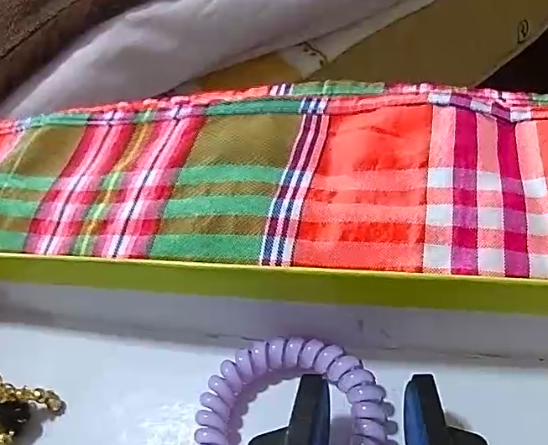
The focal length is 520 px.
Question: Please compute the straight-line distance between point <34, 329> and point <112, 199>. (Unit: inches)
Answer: The Euclidean distance from point <34, 329> to point <112, 199> measures 2.4 inches.

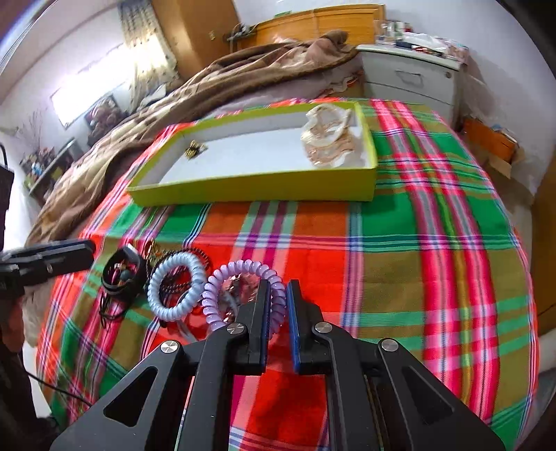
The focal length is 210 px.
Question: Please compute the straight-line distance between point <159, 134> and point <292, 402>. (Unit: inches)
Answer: The Euclidean distance from point <159, 134> to point <292, 402> measures 21.4 inches.

